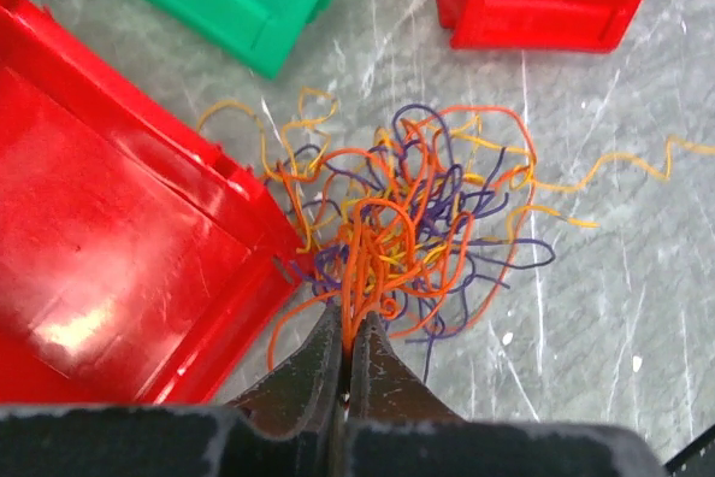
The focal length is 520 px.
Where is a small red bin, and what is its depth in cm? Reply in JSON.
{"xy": [512, 6], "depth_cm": 28.9}
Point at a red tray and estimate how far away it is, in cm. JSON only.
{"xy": [80, 241], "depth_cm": 24.2}
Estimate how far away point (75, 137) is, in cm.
24.4
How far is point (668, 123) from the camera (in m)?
0.387
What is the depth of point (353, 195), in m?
0.293
